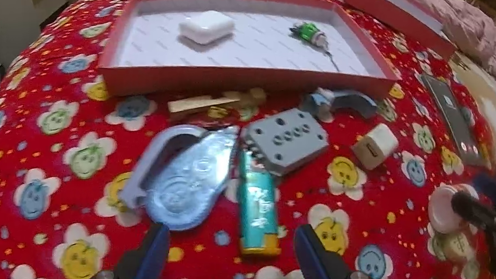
If the column index for the white charger plug were accidentally copied from the teal lighter, would it be too large or too small, with columns numbered left to right?
A) too small
B) too large
Answer:
A
To slide the white charger plug toward the centre of the photo, which side of it should I push, right or left?
A) right
B) left
Answer:
A
Which object has less sideways clearance from the picture's left border, the teal lighter or the blue tape dispenser?
A) the blue tape dispenser
B) the teal lighter
Answer:
A
